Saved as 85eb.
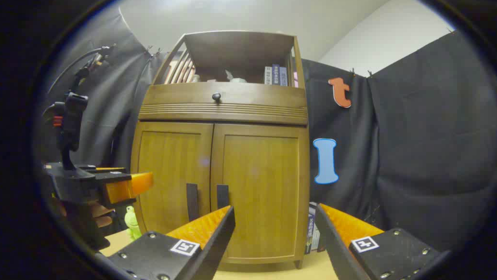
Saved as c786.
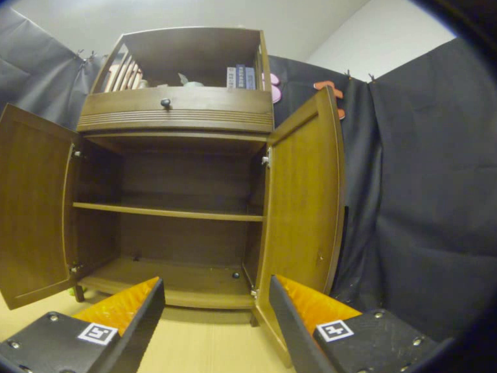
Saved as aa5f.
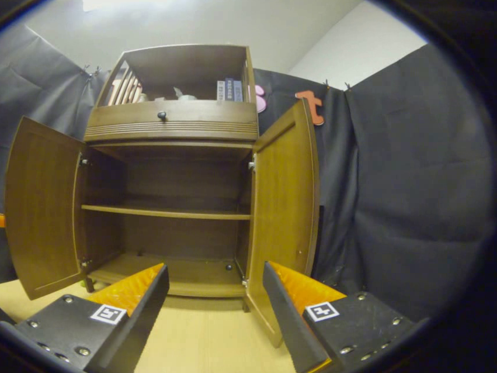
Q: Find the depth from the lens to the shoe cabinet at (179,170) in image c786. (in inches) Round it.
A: I'd say 32 inches.
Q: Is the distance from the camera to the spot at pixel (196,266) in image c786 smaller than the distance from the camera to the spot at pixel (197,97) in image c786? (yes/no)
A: No
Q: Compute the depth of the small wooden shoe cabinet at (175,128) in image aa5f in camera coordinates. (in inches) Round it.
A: Close to 18 inches.
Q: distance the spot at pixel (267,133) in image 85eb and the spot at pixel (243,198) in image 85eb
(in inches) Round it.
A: About 9 inches.
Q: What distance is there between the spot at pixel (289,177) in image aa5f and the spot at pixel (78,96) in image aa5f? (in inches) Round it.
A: About 43 inches, straight-line.
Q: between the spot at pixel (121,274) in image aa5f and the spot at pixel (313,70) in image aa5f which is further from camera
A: That's the spot at pixel (313,70) in image aa5f.
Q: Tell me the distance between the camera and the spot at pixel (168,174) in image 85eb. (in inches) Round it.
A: It's roughly 16 inches from the lens.
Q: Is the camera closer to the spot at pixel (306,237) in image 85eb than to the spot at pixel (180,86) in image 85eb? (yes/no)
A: Yes
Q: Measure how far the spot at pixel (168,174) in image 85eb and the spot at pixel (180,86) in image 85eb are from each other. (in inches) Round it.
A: Roughly 13 inches.
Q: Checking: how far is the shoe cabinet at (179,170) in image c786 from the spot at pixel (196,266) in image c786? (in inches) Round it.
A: They're about 19 inches apart.
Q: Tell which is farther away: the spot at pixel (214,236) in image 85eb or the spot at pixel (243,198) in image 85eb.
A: The spot at pixel (243,198) in image 85eb is the farther one.
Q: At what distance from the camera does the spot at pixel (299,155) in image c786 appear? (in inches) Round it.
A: It's 14 inches away.
